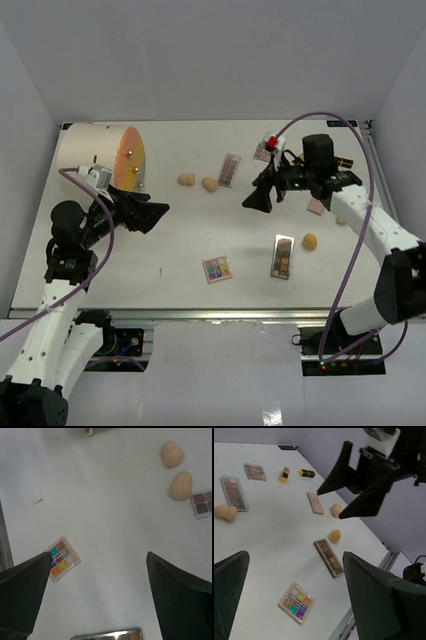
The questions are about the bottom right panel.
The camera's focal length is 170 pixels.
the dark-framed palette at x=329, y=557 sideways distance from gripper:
Right: 9.4 cm.
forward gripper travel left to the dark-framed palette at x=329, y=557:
21.5 cm.
